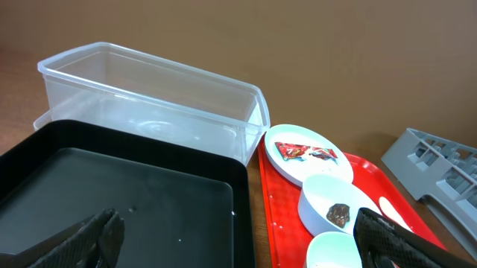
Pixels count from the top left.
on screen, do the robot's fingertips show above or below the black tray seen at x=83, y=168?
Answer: Below.
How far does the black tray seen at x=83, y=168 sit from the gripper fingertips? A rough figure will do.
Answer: About 29 cm.
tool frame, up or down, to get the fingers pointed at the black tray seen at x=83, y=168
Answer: Down.
